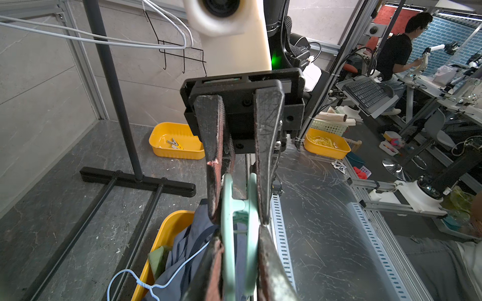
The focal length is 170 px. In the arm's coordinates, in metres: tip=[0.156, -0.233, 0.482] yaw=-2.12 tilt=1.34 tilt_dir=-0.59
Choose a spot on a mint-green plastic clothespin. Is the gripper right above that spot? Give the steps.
Mint-green plastic clothespin: pixel (238, 210)
Where the gripper would land: (240, 239)
Offset right in the picture ≈ -0.003 m
Offset up in the picture ≈ 0.009 m
Picture right, in the arm's axes = (cos(yaw), sin(yaw)) = (cos(-2.12), sin(-2.12)) = (-0.522, -0.853)
Picture up, in the arm's axes = (-sin(yaw), cos(yaw)) = (0.853, -0.522)
Move = offset right · picture right + offset up · picture up = -0.003 · (-0.522, -0.853) + 0.009 · (0.853, -0.522) = (0.009, -0.002) m
New position = tip + move = (0.156, -0.233) + (0.009, -0.002) = (0.165, -0.235) m
Distance to move = √(0.009² + (-0.002)²) = 0.009 m
Lined up (within 0.02 m)? 0.009 < 0.02, so yes
